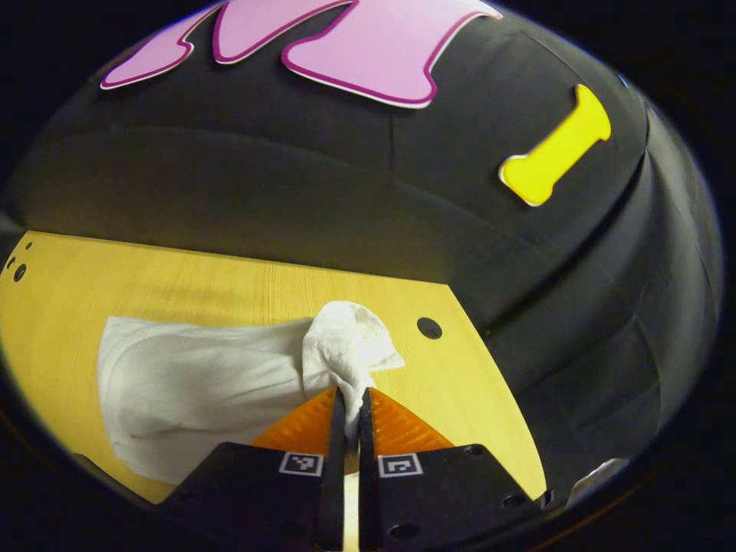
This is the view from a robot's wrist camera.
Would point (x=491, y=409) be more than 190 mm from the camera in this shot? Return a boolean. true
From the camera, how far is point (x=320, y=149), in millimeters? I'd estimate 204 mm.
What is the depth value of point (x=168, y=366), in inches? 5.8 in from the camera.
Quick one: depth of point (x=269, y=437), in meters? Close to 0.070 m.
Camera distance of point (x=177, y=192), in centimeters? Point (x=177, y=192) sits about 19.7 cm away.
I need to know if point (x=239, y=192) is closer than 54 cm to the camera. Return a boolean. true
